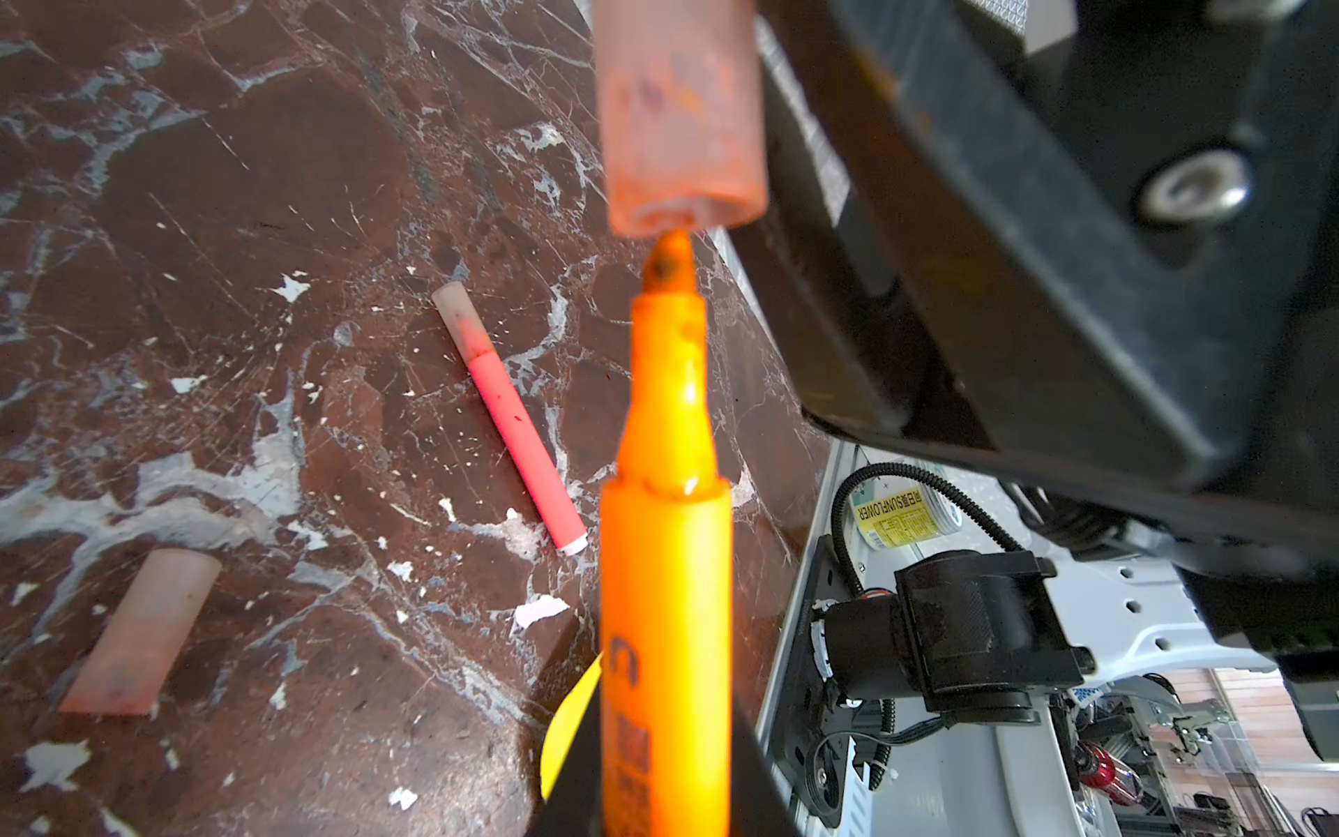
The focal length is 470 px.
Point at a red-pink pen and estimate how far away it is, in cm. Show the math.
Position in the image: (453, 303)
Edges: (445, 284), (578, 552)
Apparent size = √((578 - 445)² + (552 - 284)²) = 299 px
True size ≈ 13.5 cm
Depth = focal length · true size / apparent size = 470 · 13.5 / 299 = 21.2 cm
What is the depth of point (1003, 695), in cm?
26.1
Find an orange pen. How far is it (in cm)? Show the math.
Position in the image: (671, 649)
Edges: (601, 534), (731, 534)
Apparent size = 731 - 601 = 130 px
True size ≈ 1.4 cm
Depth = focal length · true size / apparent size = 470 · 1.4 / 130 = 5.1 cm
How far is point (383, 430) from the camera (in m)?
0.189
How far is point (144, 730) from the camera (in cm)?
11.9
